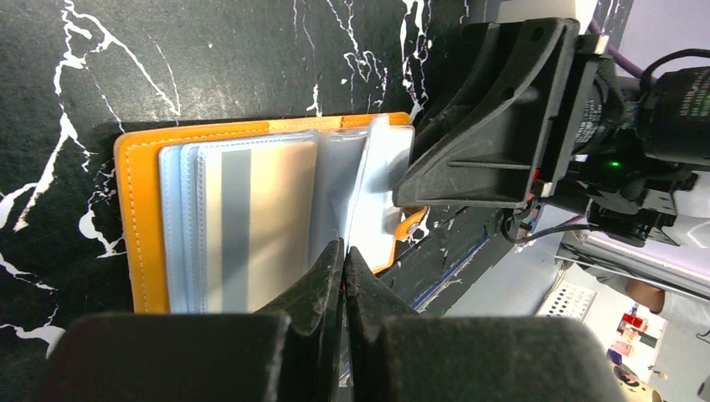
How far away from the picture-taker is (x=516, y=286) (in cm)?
58.6

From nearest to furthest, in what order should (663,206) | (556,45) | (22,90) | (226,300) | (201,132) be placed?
(22,90)
(201,132)
(226,300)
(556,45)
(663,206)

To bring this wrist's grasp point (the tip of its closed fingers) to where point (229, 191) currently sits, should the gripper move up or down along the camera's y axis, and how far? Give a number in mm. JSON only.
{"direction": "up", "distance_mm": 22}

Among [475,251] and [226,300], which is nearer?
[226,300]

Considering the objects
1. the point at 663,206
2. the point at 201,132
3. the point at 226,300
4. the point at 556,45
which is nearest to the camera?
the point at 201,132

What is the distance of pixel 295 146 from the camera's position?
14.8 cm

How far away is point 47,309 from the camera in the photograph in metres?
0.117

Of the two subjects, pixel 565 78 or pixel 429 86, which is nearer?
pixel 565 78

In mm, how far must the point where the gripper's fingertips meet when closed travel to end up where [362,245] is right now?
26

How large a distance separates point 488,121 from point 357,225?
9.1 cm

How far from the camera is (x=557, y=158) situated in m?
0.204

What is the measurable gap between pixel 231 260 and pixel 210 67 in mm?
74

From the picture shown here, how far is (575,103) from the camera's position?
19.4cm

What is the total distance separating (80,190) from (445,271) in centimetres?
30.4

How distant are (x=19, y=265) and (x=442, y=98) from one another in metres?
0.209

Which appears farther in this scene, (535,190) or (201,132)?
(535,190)

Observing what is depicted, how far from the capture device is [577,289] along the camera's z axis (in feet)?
2.721

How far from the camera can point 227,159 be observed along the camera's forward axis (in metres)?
0.126

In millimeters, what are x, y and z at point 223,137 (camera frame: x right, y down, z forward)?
(-47, -25, 135)

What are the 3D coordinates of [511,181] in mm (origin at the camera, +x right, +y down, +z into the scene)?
(96, -14, 211)

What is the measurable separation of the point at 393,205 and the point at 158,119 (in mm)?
112

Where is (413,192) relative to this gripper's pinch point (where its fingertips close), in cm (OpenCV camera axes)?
(3.6, -2.4, 4.1)

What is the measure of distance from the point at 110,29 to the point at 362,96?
11.3 cm

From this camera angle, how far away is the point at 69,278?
11.9cm

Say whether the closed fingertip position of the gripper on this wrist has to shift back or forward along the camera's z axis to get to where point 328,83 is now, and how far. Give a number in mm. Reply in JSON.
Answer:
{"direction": "forward", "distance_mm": 20}

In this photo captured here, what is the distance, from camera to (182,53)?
12.0cm

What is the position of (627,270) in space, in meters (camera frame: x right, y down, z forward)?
(0.542, 0.127, 0.694)
